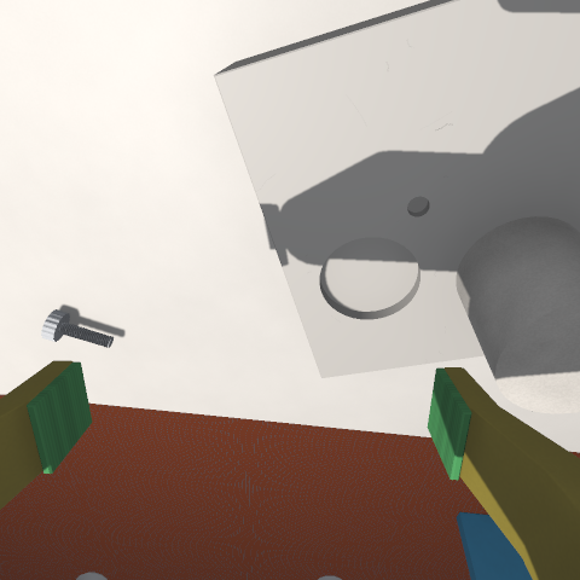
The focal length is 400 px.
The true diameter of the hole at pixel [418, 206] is 0.3 in.
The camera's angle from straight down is 36°.
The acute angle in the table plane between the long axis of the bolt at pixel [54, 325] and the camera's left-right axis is 21°.
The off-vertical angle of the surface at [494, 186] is 90°.
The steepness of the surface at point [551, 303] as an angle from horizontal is 89°.
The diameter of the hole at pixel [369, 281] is 1.8 in.
